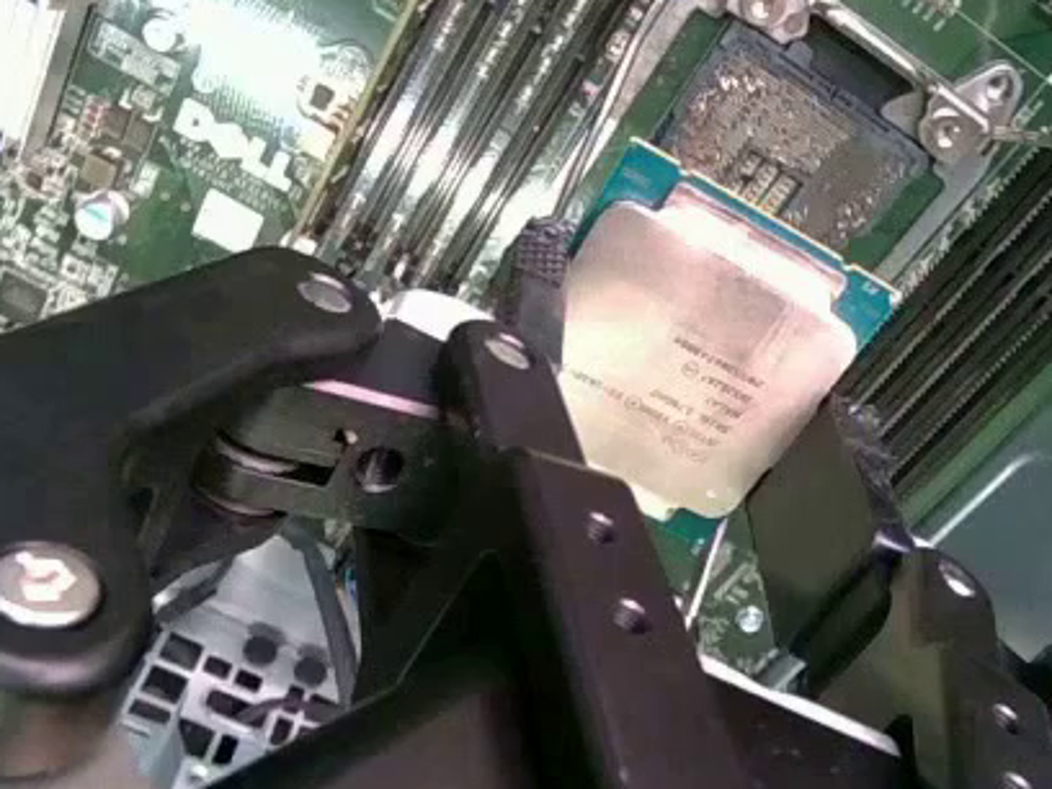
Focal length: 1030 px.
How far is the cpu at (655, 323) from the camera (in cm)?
15.0
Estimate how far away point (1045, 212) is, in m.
0.22
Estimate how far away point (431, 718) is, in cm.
7.0
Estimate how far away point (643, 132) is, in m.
0.21
